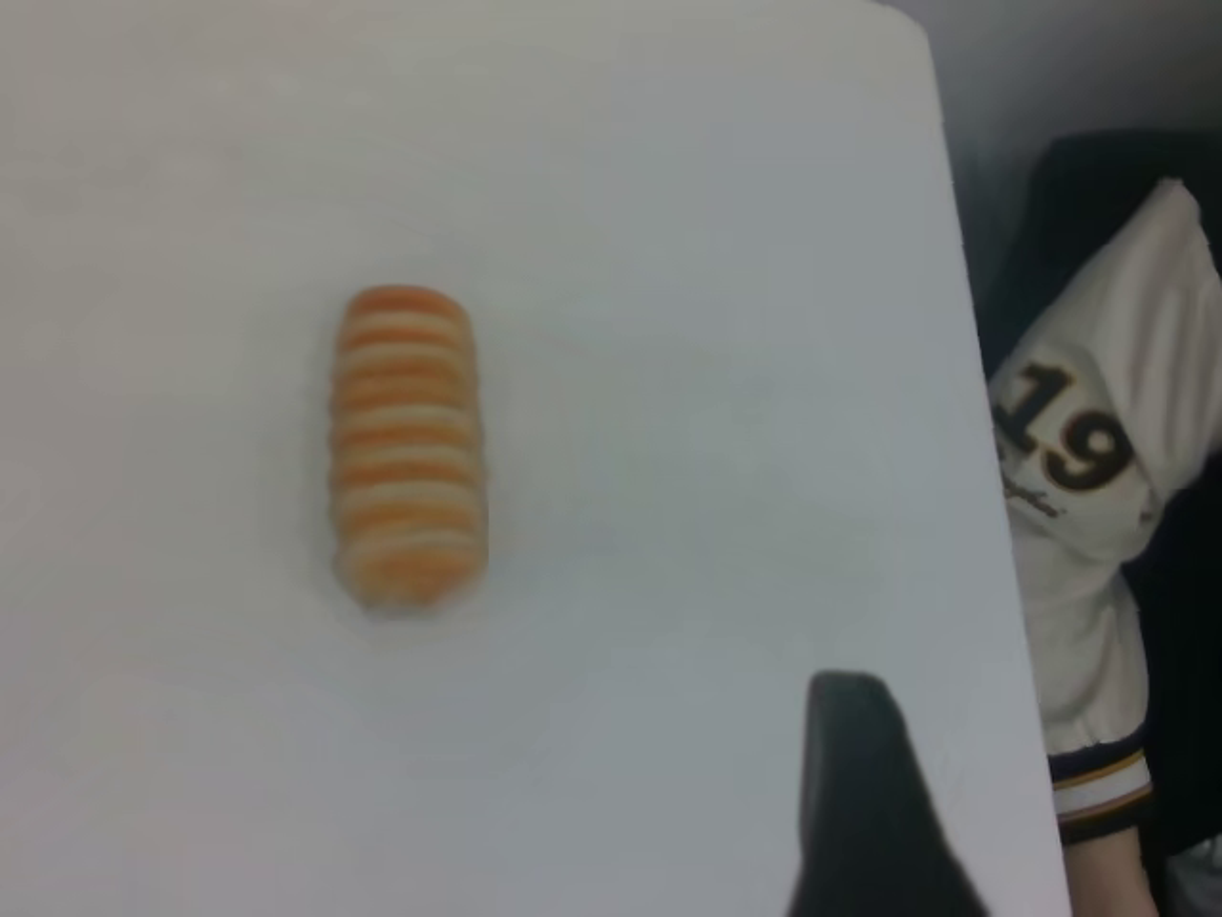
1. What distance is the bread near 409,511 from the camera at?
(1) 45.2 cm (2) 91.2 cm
(1) 45.2 cm
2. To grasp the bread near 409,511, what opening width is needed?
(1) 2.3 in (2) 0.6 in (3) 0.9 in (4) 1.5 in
(1) 2.3 in
